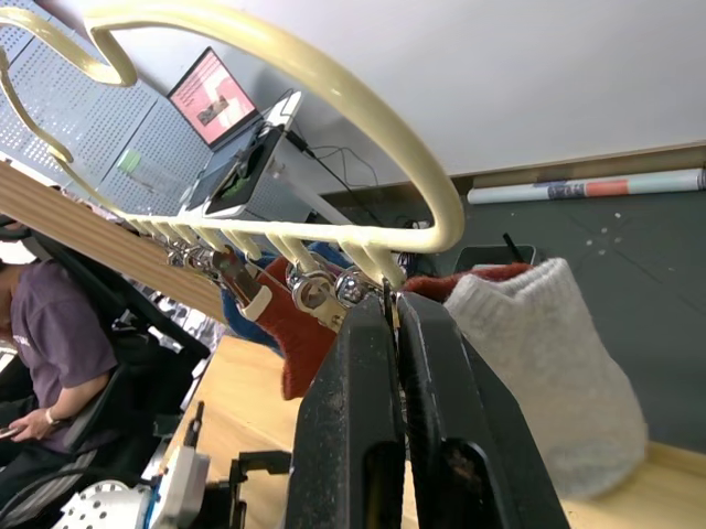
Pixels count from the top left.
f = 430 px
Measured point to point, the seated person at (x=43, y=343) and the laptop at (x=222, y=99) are 85.9 centimetres apart.
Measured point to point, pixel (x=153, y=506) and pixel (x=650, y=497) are 31.8 centimetres apart.
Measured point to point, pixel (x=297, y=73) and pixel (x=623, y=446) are 28.4 centimetres apart.
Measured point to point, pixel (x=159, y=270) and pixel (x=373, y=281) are 49.4 centimetres apart.
